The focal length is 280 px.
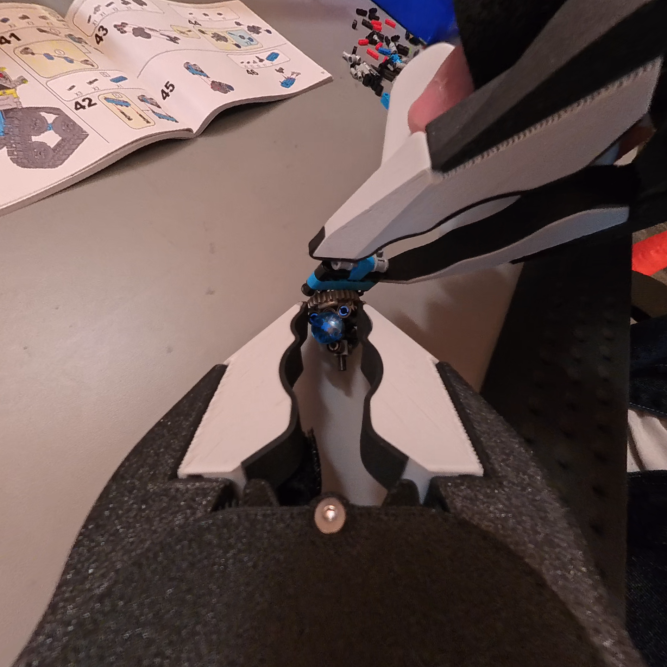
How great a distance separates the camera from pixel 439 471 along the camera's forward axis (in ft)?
0.21

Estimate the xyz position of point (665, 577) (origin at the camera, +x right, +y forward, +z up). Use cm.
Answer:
(20.4, 17.4, -15.1)

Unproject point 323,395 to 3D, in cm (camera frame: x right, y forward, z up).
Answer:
(-0.6, 16.7, -3.7)

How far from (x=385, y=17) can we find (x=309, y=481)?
0.60 meters

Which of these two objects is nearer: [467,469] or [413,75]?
[467,469]

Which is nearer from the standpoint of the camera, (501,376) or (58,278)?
(58,278)

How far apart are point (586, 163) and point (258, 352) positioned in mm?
107

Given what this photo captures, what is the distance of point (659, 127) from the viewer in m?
0.07

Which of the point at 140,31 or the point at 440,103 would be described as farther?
the point at 140,31

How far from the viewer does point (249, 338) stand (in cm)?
16.6

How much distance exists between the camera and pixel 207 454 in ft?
0.22

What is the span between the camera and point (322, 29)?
1.090ft

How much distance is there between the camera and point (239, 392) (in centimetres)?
8.2

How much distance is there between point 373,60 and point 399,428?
45.0 cm

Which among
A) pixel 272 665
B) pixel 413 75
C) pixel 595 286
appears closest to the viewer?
pixel 272 665

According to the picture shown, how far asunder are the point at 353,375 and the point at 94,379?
0.13m

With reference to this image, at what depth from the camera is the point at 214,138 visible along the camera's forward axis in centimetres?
21.6

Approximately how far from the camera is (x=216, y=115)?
225mm

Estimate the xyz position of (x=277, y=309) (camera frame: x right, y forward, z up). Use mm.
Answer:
(-35, 179, 14)

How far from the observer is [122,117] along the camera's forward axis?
18.0 centimetres

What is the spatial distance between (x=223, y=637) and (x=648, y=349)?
36.8 centimetres

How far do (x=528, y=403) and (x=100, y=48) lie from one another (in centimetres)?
39.2

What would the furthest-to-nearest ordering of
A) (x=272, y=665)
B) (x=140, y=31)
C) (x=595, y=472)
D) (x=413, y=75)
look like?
1. (x=140, y=31)
2. (x=595, y=472)
3. (x=413, y=75)
4. (x=272, y=665)
